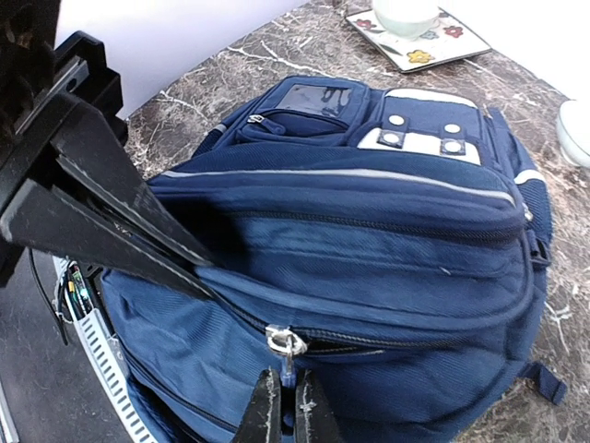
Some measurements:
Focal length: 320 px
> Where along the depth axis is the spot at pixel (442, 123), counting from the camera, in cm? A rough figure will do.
28
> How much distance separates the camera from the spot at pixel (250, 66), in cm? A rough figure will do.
52
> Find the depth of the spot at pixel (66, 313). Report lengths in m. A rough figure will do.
0.37
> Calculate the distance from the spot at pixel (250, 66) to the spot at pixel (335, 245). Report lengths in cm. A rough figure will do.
50
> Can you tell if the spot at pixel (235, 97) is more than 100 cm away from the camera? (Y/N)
N.
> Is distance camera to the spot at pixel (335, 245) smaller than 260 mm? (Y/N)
Y.
